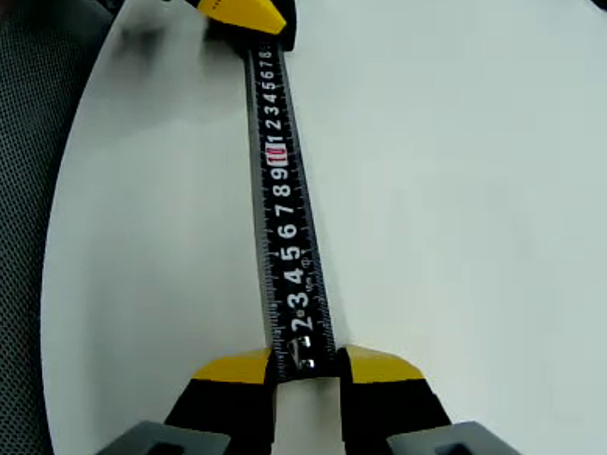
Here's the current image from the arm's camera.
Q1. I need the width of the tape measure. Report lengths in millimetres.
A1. 23 millimeters

